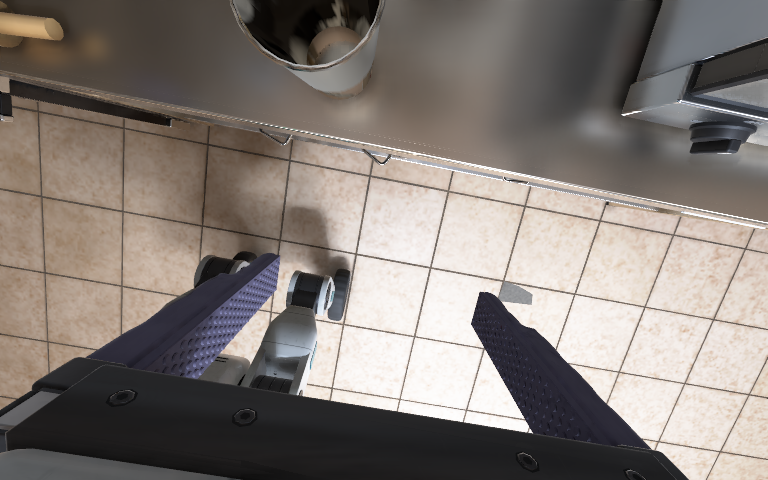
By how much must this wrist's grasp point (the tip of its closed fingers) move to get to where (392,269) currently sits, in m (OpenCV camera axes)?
(0.041, 0.095, 1.172)

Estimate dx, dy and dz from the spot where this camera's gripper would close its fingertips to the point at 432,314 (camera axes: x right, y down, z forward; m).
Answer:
(0.222, 0.302, 1.218)

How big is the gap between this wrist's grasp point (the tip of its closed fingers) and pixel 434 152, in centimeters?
26.3

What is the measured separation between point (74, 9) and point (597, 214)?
158.9cm

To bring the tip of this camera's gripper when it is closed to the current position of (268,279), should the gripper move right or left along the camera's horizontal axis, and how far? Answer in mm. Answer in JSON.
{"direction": "left", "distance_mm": 62}

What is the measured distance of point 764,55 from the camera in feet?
0.82

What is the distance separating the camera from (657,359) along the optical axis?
147.7cm

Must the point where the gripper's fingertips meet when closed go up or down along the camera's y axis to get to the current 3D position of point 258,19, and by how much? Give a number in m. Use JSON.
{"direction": "up", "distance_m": 0.214}

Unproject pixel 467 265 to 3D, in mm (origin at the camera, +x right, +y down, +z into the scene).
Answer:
(362, 111, 1375)

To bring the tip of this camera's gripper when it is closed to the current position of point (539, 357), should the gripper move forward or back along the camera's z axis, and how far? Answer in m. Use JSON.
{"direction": "back", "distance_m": 0.072}

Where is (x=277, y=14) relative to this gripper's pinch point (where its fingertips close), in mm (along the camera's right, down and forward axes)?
(-95, -242, 89)

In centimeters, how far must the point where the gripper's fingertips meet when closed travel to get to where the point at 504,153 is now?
30.0

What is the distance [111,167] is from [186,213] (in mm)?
334

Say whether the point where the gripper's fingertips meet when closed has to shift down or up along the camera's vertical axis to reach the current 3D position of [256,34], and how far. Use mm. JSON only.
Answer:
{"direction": "up", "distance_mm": 191}

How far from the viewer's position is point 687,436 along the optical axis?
157.0 cm

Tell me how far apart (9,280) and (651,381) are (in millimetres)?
2943

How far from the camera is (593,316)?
1.43m

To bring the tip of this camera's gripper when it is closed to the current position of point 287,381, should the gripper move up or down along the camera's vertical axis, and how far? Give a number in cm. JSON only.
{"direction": "down", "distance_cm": 27.5}

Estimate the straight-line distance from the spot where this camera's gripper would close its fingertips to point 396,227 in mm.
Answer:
1137

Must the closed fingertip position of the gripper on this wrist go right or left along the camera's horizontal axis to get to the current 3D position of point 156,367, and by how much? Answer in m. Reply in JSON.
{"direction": "left", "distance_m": 0.061}
